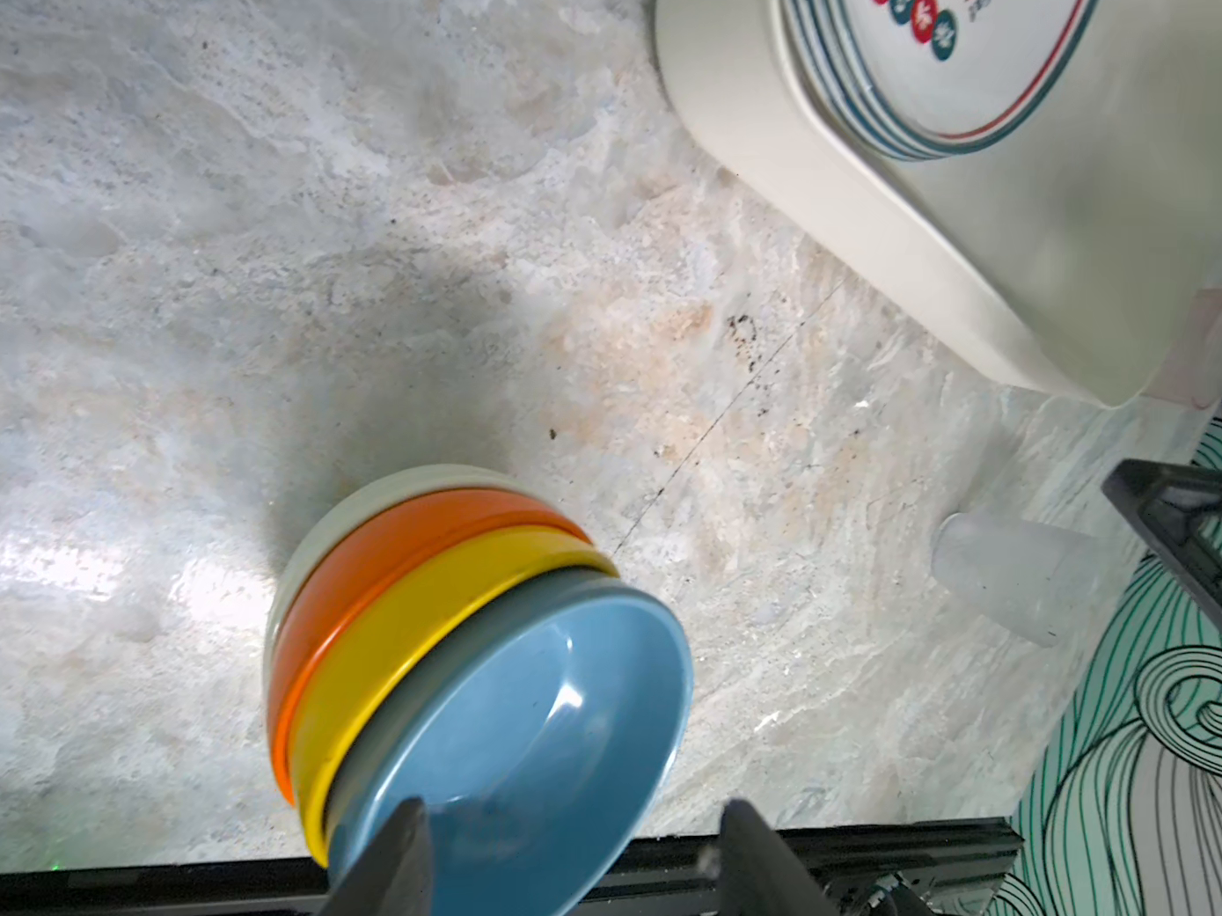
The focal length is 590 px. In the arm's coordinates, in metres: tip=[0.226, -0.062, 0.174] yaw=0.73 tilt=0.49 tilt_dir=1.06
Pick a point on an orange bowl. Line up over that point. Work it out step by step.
Orange bowl: at (436, 522)
Spot straight below the gripper: (474, 671)
Gap right in the image ≈ 0.002 m
Gap up in the image ≈ 0.019 m
Image right, in the arm's axes = (cos(yaw), sin(yaw)) = (cos(0.73), sin(0.73)) = (0.745, 0.667)
Image up, in the arm's axes = (-sin(yaw), cos(yaw)) = (-0.667, 0.745)
Move = gap right × image right + gap up × image up = 0.002 × (0.745, 0.667) + 0.019 × (-0.667, 0.745) = (-0.011, 0.015) m
New position = tip + move = (0.226, -0.062) + (-0.011, 0.015) = (0.215, -0.047) m
Length of the move = √((-0.011)² + 0.015²) = 0.019 m
Lined up before moving (within 0.02 m)? 0.019 < 0.02, so yes
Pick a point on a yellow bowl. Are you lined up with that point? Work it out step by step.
Yellow bowl: at (494, 562)
Spot straight below the gripper: (474, 671)
Gap right in the image ≈ 0.012 m
Gap up in the image ≈ 0.015 m
Image right, in the arm's axes = (cos(yaw), sin(yaw)) = (cos(0.73), sin(0.73)) = (0.745, 0.667)
Image up, in the arm's axes = (-sin(yaw), cos(yaw)) = (-0.667, 0.745)
Move = gap right × image right + gap up × image up = 0.012 × (0.745, 0.667) + 0.015 × (-0.667, 0.745) = (-0.001, 0.019) m
New position = tip + move = (0.226, -0.062) + (-0.001, 0.019) = (0.225, -0.043) m
Length of the move = √((-0.001)² + 0.019²) = 0.019 m
Lined up (within 0.02 m)? 0.019 < 0.02, so yes
